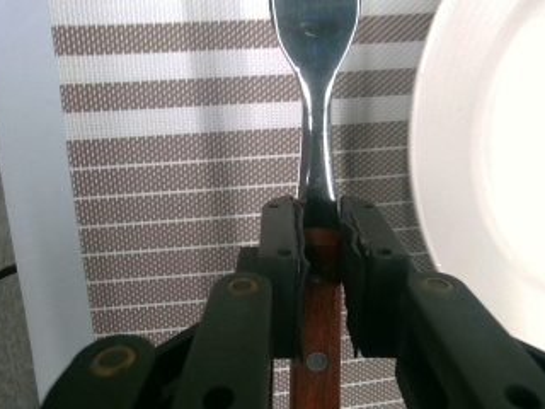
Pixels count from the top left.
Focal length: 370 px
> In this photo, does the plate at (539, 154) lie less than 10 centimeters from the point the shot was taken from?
no
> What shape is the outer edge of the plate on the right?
Round and curved
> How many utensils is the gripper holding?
The gripper is holding one utensil.
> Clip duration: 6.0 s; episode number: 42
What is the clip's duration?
6.0 s
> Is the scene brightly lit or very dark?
The scene is brightly lit.
